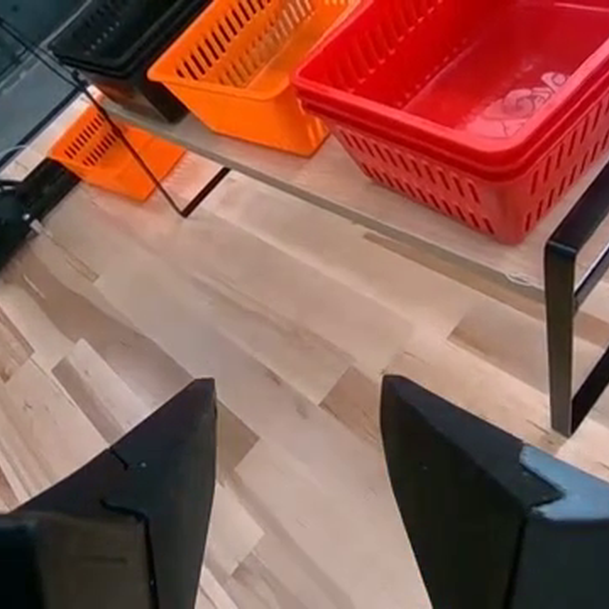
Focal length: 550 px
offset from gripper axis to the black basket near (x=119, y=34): 111 mm left, 103 mm up
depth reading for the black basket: 414 mm
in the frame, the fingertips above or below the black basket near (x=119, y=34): below
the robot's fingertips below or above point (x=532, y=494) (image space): above
